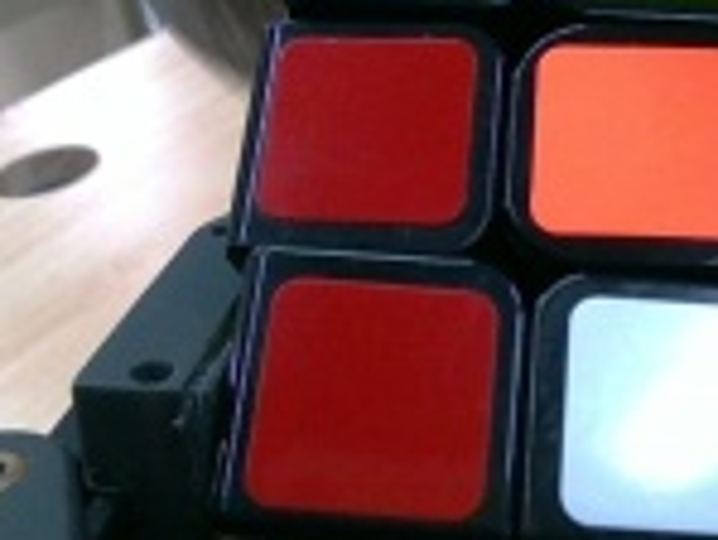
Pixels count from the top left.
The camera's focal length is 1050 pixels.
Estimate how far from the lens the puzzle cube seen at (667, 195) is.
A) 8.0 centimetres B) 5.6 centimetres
A

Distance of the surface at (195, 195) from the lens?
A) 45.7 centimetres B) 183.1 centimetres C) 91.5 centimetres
A

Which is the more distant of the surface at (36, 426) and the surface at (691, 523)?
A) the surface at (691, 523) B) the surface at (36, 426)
B

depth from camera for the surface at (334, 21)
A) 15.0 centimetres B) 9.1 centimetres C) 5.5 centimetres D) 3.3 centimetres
B

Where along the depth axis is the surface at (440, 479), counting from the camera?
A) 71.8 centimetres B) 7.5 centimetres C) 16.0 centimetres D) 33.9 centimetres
B

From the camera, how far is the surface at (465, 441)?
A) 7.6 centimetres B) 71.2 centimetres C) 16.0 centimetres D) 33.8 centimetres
A

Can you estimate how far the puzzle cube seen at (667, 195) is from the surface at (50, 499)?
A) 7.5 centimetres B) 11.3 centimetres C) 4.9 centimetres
C

